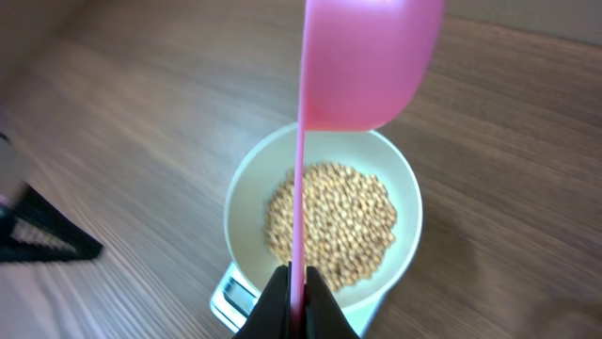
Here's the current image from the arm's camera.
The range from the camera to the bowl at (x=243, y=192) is 11.6in.
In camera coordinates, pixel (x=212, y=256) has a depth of 14.8in.
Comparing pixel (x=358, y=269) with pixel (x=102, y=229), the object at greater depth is pixel (x=102, y=229).
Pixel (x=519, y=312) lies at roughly 10.8in from the camera.
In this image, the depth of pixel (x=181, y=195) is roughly 16.7in.
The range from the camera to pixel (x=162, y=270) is 15.3in.
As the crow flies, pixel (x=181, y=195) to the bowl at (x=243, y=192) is 6.7in.
